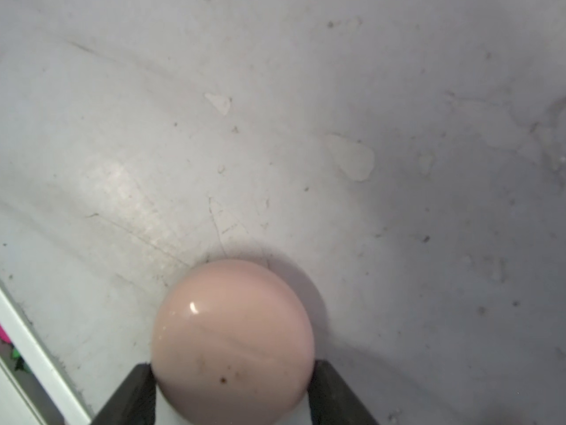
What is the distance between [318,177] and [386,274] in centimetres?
3.7

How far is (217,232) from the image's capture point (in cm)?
9.9

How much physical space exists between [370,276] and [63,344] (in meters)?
0.111

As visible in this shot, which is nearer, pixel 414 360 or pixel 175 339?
pixel 175 339

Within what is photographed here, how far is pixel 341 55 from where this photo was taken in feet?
0.322

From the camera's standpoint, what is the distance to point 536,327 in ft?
0.368

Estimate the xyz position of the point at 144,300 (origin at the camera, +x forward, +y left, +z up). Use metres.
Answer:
(0.098, 0.049, -0.029)

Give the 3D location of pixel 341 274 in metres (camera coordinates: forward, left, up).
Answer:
(0.104, -0.018, -0.019)

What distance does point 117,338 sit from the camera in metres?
0.098

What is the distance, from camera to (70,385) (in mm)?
99

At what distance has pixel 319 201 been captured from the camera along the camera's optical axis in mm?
101

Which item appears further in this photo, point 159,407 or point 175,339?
point 159,407

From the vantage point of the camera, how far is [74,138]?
0.297 ft

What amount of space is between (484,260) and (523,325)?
2.4 cm

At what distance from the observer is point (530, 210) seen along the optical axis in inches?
4.28

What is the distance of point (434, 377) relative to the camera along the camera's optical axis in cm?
11.1

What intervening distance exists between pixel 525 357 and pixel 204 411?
10.4 centimetres

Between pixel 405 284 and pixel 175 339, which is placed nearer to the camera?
pixel 175 339

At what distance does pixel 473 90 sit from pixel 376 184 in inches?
1.54

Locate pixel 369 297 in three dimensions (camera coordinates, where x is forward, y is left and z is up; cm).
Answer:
(10.6, -2.7, -2.6)

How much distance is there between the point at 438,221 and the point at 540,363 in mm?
55
